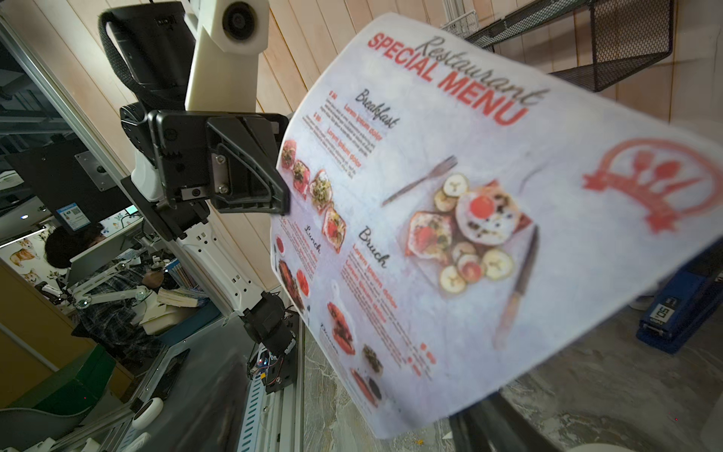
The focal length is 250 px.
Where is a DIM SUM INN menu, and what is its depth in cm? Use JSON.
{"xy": [495, 203], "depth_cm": 7.1}
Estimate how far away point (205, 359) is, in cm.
73.6
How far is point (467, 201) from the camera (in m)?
0.07
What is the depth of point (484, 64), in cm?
8.0
